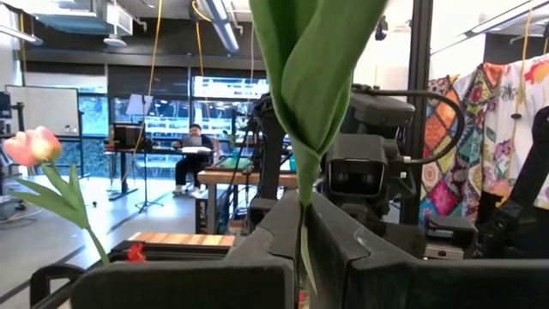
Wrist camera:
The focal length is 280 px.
### For this image, is the camera closer to the surface at (481, 53) or not, when compared with the broad leaf at (313, 77)? Reply YES or NO.
NO

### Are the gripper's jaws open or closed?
closed on a stem

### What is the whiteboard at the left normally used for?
writing and drawing notes

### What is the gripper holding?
The gripper is holding a green, leafy plant stem.

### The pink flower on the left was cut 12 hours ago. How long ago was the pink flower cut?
12 hours ago

